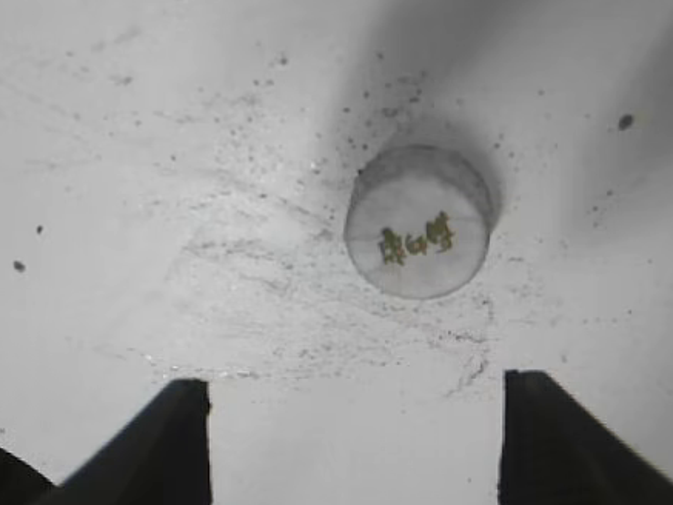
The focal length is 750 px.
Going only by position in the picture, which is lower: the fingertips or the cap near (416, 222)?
The fingertips are lower in the picture.
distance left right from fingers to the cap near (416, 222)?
Just about 12 millimetres to the right.
